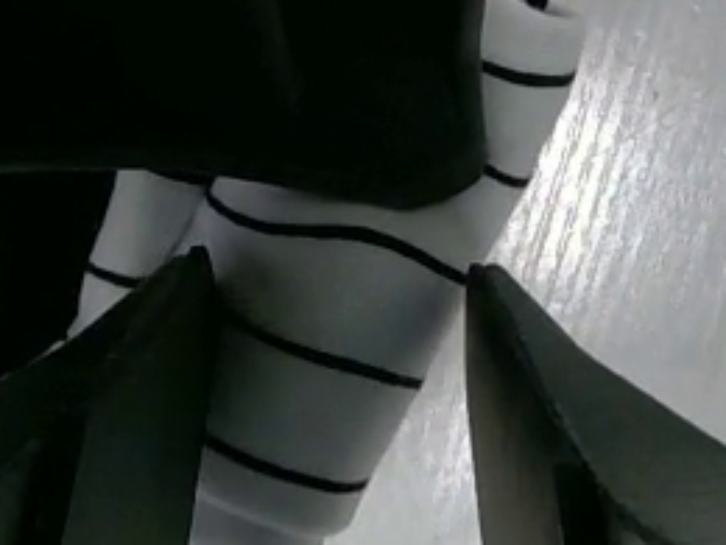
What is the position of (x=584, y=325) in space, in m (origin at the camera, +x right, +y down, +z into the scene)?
(0.037, 0.009, 0.182)

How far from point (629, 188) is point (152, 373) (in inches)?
3.71

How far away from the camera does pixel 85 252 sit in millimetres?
162

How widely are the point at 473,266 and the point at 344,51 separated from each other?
0.041 m

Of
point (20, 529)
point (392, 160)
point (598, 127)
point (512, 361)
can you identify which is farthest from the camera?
point (598, 127)

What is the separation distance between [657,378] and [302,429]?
0.219 feet

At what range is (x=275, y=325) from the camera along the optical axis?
0.493ft

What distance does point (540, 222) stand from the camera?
17.7 cm

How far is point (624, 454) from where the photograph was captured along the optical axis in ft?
0.277

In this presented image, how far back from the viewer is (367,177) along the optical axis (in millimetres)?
139

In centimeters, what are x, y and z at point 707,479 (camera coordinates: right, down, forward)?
(2.4, 1.5, 7.9)

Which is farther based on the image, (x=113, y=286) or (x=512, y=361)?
(x=113, y=286)

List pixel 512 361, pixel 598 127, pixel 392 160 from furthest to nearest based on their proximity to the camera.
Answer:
1. pixel 598 127
2. pixel 392 160
3. pixel 512 361

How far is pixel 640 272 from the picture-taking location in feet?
0.590

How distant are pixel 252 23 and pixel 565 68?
0.208 feet

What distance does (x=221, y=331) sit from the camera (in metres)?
0.151

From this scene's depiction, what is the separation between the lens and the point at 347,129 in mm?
131

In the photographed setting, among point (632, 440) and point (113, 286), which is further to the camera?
point (113, 286)

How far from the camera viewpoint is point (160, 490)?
0.378 ft

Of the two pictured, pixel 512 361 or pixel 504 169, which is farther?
pixel 504 169

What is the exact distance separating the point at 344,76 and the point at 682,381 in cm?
9.3

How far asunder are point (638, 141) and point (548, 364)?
7.9 centimetres

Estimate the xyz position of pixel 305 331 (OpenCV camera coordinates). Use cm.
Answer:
(-0.8, 0.8, 15.0)
